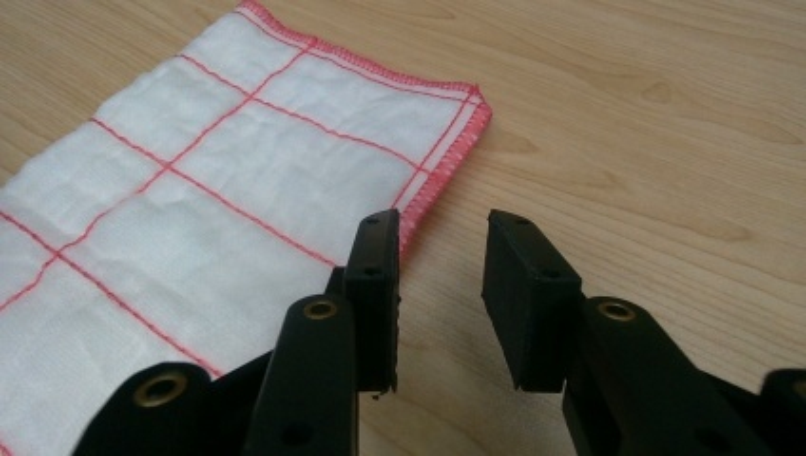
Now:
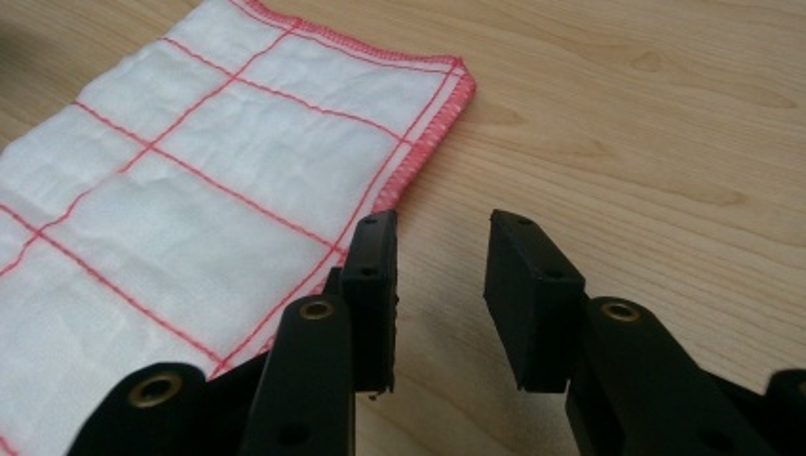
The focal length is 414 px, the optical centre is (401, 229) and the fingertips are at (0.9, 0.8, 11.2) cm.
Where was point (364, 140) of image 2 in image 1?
[381, 167]
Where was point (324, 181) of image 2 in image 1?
[342, 208]
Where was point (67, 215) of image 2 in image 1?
[86, 236]
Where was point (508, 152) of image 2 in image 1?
[521, 181]
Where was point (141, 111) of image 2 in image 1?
[159, 130]
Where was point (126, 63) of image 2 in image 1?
[144, 80]
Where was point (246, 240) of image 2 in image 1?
[264, 266]
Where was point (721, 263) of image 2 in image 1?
[728, 299]
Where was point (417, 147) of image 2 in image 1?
[434, 176]
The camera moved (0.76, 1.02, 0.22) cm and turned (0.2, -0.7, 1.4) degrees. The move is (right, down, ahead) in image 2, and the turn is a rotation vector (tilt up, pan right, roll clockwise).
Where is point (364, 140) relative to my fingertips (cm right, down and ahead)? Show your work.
In image 1: (381, 167)
Lens distortion: small
Without the rotation = (381, 167) rotated by (-0.2, 0.7, -1.4) degrees = (385, 169)
Disparity in y = 169 - 140 = 29 px
Pixels from centre = 169 - 229 = -60 px
Depth = (focal length * move down - pixels from centre * move ahead) / disparity = (414 * 1.02 - (-60) * 0.22) / 29 = (422.28 - (-13.2)) / 29 = 435.48 / 29 = 15.0 cm
Right of the camera = (x - centre x) * depth / focal length = (364 - 401) * 15.0 / 414 = -1.3 cm
Down from the camera = (y - centre y) * depth / focal length = (140 - 229) * 15.0 / 414 = -3.2 cm
From the fingertips = (right, down, depth) - fingertips = (-1.3, -3.2, 15.0) - (0.9, 0.8, 11.2) = (-2.2, -4.0, 3.8) cm
Would the fingertips close on that exact spot? no
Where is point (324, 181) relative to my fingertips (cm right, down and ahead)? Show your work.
In image 1: (342, 208)
Lens distortion: small
Without the rotation = (342, 208) rotated by (-0.2, 0.7, -1.4) degrees = (347, 211)
Disparity in y = 211 - 181 = 30 px
Pixels from centre = 211 - 229 = -18 px
Depth = (focal length * move down - pixels from centre * move ahead) / disparity = (414 * 1.02 - (-18) * 0.22) / 30 = (422.28 - (-3.96)) / 30 = 426.24 / 30 = 14.2 cm
Right of the camera = (x - centre x) * depth / focal length = (324 - 401) * 14.2 / 414 = -2.6 cm
Down from the camera = (y - centre y) * depth / focal length = (181 - 229) * 14.2 / 414 = -1.6 cm
From the fingertips = (right, down, depth) - fingertips = (-2.6, -1.6, 14.2) - (0.9, 0.8, 11.2) = (-3.5, -2.4, 3.0) cm
Would the fingertips close on that exact spot? no
